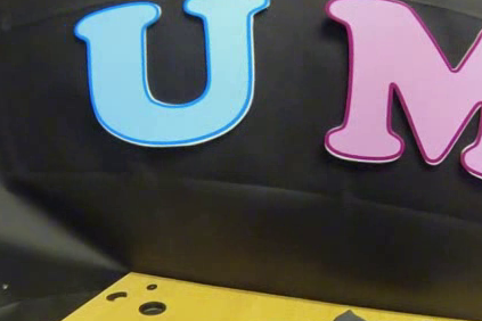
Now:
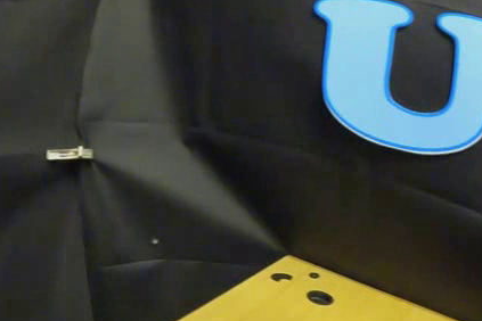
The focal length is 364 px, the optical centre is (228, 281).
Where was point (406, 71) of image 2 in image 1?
[163, 65]
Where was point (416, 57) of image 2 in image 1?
[170, 49]
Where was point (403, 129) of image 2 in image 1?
[171, 124]
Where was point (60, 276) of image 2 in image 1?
out of view
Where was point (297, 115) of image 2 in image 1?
[83, 138]
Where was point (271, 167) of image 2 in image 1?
[78, 193]
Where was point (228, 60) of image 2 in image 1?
[21, 102]
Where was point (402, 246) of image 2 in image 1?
[215, 239]
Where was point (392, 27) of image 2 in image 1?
[143, 27]
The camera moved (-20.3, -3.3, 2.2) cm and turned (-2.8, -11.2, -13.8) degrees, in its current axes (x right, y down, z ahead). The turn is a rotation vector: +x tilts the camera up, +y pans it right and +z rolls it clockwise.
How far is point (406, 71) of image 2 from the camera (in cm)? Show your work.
Match in image 1: (163, 65)
Lens distortion: too large to triangulate
Depth by eye: about 44.8 cm
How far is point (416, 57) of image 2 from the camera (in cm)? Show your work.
Match in image 1: (170, 49)
Lens distortion: too large to triangulate
Depth by eye: about 42.4 cm
